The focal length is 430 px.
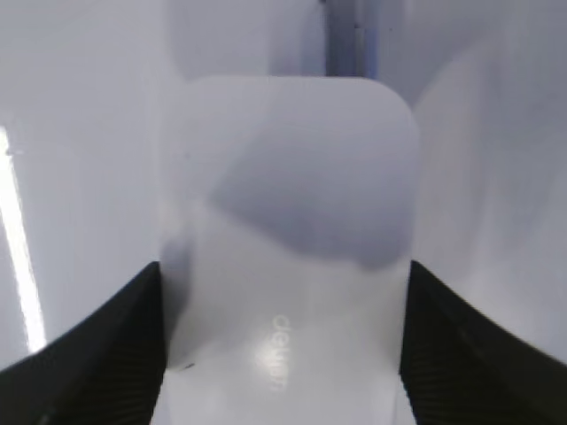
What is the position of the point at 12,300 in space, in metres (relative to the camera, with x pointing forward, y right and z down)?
(0.186, -0.116, 0.044)

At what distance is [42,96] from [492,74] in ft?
0.547

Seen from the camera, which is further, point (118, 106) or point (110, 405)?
point (118, 106)

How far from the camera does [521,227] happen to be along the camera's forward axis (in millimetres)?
180

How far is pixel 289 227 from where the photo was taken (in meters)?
0.102

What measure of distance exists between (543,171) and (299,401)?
13.1 cm

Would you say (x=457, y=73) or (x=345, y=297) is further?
(x=457, y=73)

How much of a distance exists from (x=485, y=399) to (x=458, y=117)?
0.397 feet

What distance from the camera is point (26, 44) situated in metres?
0.157

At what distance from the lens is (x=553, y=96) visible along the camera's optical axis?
0.542ft

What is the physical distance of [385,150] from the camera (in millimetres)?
101

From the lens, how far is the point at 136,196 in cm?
17.3

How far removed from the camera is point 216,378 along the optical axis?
0.365ft

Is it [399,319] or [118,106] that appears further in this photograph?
[118,106]

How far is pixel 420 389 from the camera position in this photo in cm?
9.9

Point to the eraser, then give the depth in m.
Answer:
[291,220], 0.102 m

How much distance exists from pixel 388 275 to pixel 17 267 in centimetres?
15.7

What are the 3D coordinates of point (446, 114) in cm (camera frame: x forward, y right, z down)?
(16.7, 6.2, -3.1)
